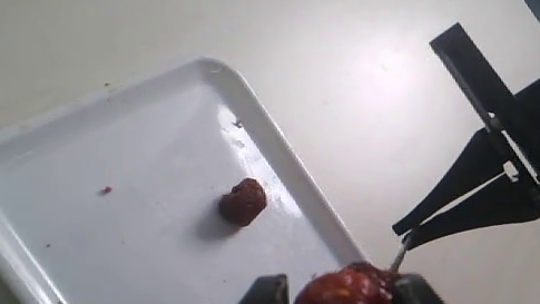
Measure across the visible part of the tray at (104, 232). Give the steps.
True size ≈ 19.8 cm
Edge pixels: (18, 297), (279, 131)
Apparent size = √((279 - 18)² + (297 - 131)²) = 309 px
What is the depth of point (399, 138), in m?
0.505
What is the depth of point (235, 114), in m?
0.390
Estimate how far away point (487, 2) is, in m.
0.738
